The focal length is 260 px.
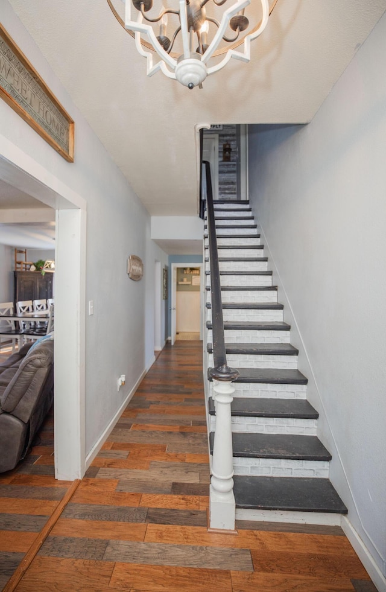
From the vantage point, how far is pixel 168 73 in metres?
0.79

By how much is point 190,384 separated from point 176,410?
83 centimetres

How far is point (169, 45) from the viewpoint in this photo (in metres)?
0.86

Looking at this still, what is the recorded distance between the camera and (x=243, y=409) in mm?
1829

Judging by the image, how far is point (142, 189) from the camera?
316 cm

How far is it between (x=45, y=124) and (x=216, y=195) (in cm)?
421

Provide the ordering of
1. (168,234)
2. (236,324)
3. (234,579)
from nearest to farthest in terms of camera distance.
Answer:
(234,579)
(236,324)
(168,234)

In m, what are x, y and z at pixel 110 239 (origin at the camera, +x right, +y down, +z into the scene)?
(-0.75, -0.52, 2.37)

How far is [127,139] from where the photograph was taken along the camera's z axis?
2.06m

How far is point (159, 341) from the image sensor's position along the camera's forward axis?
18.6 feet

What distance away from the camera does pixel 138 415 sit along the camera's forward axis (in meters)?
2.72

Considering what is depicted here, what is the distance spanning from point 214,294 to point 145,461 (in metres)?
1.38

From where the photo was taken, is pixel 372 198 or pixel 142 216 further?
pixel 142 216

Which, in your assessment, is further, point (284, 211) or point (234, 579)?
point (284, 211)

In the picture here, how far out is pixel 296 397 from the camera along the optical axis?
2.00m

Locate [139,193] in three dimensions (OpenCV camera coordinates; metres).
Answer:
(-0.68, -1.29, 3.28)

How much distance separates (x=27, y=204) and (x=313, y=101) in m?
3.20

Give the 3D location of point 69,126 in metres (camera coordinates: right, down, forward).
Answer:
(-0.74, -1.02, 1.57)

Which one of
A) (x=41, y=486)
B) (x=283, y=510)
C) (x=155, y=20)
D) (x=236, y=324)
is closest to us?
(x=155, y=20)

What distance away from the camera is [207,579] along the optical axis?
119 centimetres

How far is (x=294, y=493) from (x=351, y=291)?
121cm

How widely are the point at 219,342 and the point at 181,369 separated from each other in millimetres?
3006

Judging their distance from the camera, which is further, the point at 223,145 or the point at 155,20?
the point at 223,145
